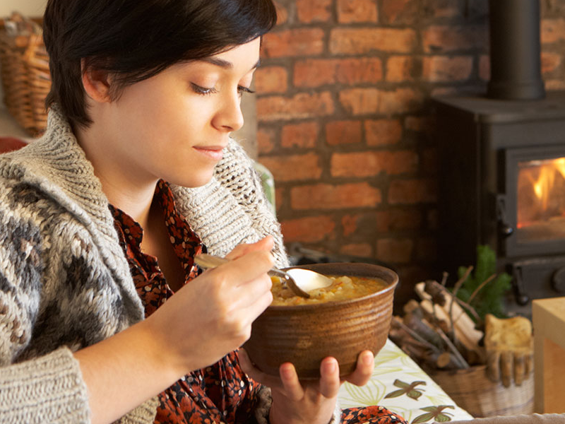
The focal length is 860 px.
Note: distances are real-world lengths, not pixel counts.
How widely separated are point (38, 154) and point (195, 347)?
0.32m

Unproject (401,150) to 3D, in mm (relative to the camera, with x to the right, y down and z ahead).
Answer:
(405, -208, 2935)

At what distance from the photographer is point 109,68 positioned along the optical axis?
2.92 feet

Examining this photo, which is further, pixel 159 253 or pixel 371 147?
pixel 371 147

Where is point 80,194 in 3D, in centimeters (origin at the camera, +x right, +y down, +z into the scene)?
(-21, -2, 89)

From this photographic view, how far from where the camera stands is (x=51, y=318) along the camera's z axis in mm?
872

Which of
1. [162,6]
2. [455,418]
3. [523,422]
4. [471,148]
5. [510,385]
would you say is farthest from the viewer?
[471,148]

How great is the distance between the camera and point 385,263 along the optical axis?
2878 mm

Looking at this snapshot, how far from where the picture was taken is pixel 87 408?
74 centimetres

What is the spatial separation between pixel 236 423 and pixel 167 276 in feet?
0.70

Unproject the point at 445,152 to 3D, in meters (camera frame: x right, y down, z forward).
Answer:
(0.53, -0.19, 2.82)

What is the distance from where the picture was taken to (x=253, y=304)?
30.3 inches

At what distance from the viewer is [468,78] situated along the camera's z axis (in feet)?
9.54

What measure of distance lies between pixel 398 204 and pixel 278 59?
0.66m

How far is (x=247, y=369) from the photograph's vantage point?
94 cm

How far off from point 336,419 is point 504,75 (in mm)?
1868

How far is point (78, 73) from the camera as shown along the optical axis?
92cm

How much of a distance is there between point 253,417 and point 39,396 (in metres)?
0.43

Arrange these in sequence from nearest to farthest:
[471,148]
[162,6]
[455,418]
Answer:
1. [162,6]
2. [455,418]
3. [471,148]

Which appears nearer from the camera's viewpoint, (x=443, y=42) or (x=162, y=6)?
(x=162, y=6)

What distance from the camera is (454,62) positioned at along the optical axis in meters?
2.88

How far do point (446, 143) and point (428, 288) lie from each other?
22.1 inches
